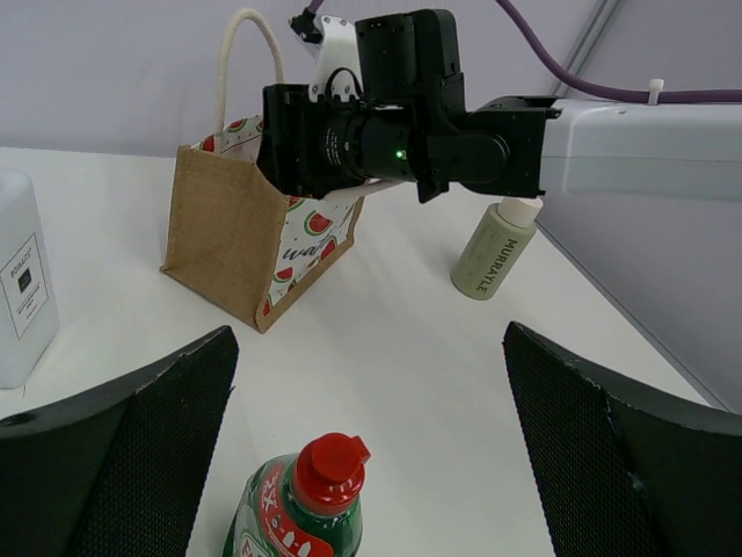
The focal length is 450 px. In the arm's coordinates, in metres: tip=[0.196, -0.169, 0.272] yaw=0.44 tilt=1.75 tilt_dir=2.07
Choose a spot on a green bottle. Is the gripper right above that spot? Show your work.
Green bottle: at (299, 504)
Where the gripper would land: (323, 441)
Error right in the image ≈ -0.003 m
Error up in the image ≈ -0.016 m
Image right, in the arm's axes = (cos(yaw), sin(yaw)) = (cos(0.44), sin(0.44)) = (0.905, 0.426)
Image up, in the arm's axes = (-sin(yaw), cos(yaw)) = (-0.426, 0.905)
Move = error right × image right + error up × image up = -0.003 × (0.905, 0.426) + (-0.016) × (-0.426, 0.905) = (0.004, -0.016) m
New position = tip + move = (0.196, -0.169) + (0.004, -0.016) = (0.200, -0.185) m
Length of the move = √(0.004² + (-0.016)²) = 0.016 m
Lined up (within 0.02 m)? 0.016 < 0.02, so yes
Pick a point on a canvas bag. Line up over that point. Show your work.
Canvas bag: at (248, 246)
Where the gripper would land: (323, 441)
Error right in the image ≈ -0.072 m
Error up in the image ≈ 0.251 m
Image right, in the arm's axes = (cos(yaw), sin(yaw)) = (cos(0.44), sin(0.44)) = (0.905, 0.426)
Image up, in the arm's axes = (-sin(yaw), cos(yaw)) = (-0.426, 0.905)
Move = error right × image right + error up × image up = -0.072 × (0.905, 0.426) + 0.251 × (-0.426, 0.905) = (-0.172, 0.196) m
New position = tip + move = (0.196, -0.169) + (-0.172, 0.196) = (0.024, 0.027) m
Length of the move = √((-0.172)² + 0.196²) = 0.261 m
Lined up before moving (within 0.02 m)? 0.261 ≥ 0.02, so no
